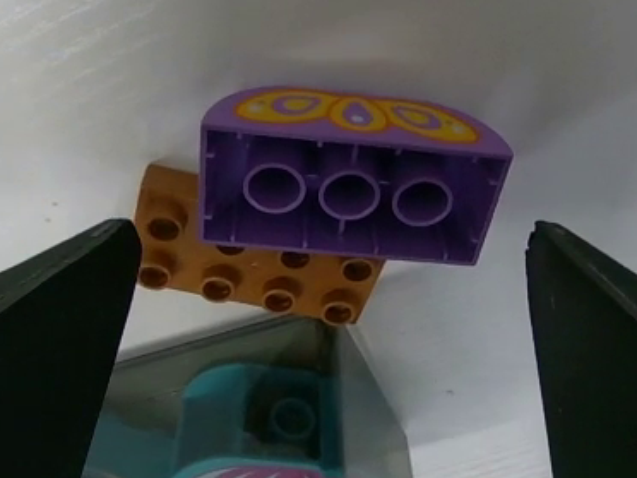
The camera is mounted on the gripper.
So the gripper opens to 1.6 centimetres. Is the purple lego @ (310, 170) too wide for it? Write 1 for yes and 0 for no. 1
To head to the purple lego @ (310, 170), should the orange lego @ (329, 286) move down or up in the image? Up
